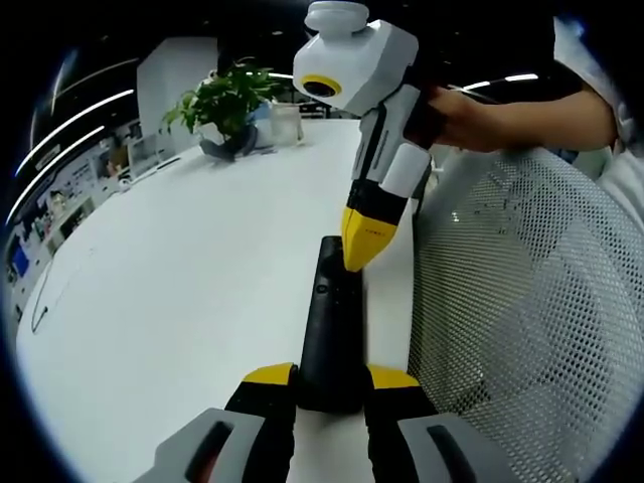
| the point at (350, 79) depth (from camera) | 10 cm |
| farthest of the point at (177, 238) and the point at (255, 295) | the point at (177, 238) |
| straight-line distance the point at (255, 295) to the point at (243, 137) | 55 cm |
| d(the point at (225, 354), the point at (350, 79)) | 21 cm |
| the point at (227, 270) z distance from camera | 20 cm |
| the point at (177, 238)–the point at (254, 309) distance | 18 cm |
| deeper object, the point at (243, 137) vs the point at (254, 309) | the point at (243, 137) |
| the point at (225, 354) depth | 13 cm |
